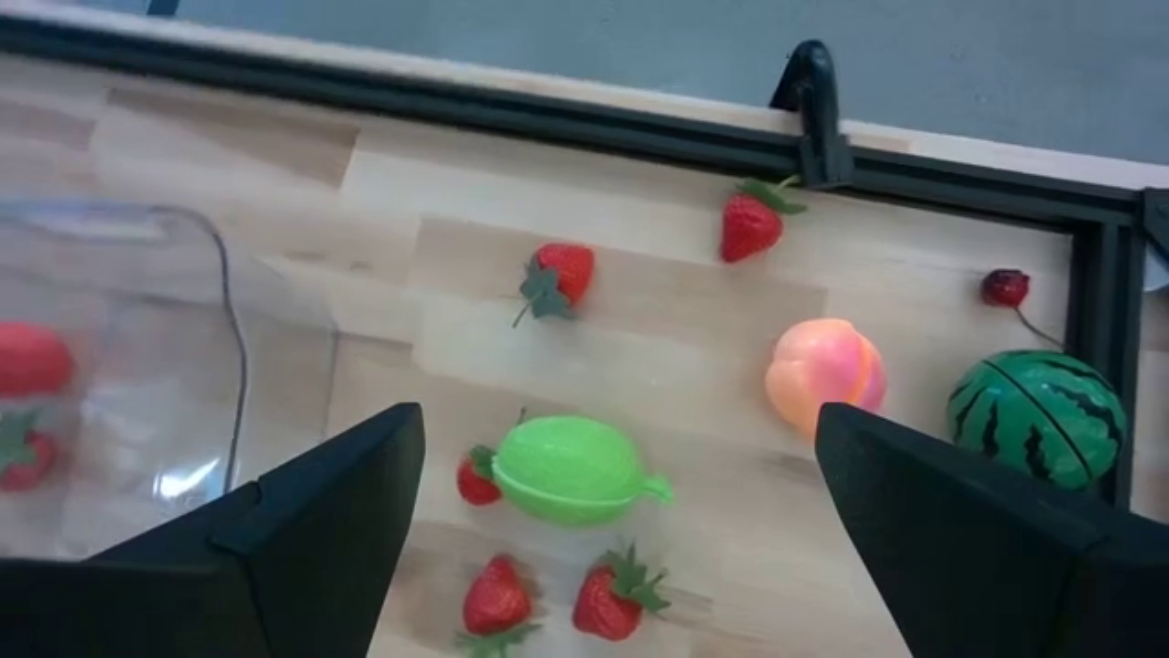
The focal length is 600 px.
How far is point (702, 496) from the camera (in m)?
0.296
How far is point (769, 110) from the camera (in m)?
0.332
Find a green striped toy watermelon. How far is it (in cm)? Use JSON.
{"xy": [1032, 410], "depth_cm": 23.7}
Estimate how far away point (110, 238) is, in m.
0.355
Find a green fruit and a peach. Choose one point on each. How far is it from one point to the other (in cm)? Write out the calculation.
Green fruit: pixel (570, 476), depth ≈ 26.4 cm
Peach: pixel (826, 368), depth ≈ 26.1 cm
Offset in the image plane ≈ 12.2 cm
Depth offset = 26.4 - 26.1 = 0.3 cm
Distance = √(offset in the image plane² + depth offset²) = √(12.2² + 0.3²) = 12.2 cm
